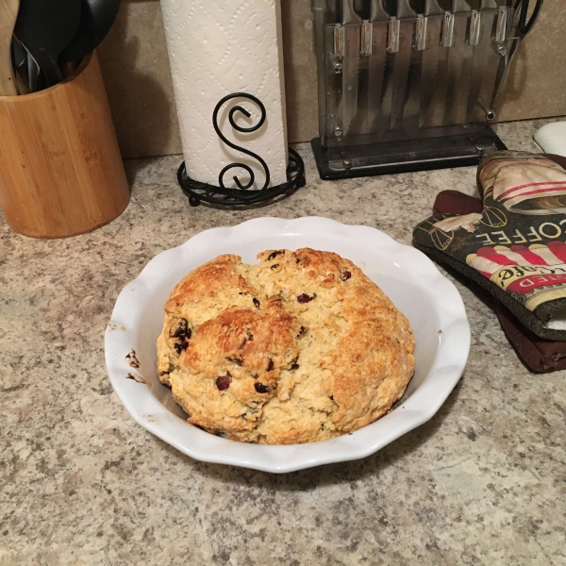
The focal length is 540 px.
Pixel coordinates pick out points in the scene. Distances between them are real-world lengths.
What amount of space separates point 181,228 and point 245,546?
0.56 meters

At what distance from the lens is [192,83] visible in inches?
33.8

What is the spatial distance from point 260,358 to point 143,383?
0.39 feet

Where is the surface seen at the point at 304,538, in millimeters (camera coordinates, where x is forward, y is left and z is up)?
(513, -20, -243)

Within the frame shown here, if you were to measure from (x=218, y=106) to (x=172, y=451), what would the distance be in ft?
1.76

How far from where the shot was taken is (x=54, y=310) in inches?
31.0

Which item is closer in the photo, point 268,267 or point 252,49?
point 268,267

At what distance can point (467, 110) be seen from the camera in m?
1.00

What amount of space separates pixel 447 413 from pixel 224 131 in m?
0.57

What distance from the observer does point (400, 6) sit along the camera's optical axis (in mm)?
851

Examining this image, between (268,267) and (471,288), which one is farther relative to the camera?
(471,288)

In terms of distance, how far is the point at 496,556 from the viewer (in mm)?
490

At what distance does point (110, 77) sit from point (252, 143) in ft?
1.05

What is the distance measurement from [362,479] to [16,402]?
0.43 m

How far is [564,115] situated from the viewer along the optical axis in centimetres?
115

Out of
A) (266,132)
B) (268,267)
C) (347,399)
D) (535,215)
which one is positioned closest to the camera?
(347,399)

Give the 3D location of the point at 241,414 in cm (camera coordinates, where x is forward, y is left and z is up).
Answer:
(52, 4, -13)

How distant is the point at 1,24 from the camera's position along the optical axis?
2.30ft

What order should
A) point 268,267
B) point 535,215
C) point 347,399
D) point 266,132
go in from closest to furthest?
point 347,399 < point 268,267 < point 535,215 < point 266,132

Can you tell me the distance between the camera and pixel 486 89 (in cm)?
98

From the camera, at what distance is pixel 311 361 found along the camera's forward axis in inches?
21.3

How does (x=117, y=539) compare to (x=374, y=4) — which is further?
(x=374, y=4)

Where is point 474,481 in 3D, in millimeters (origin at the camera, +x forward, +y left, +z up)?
(550, -195, -203)
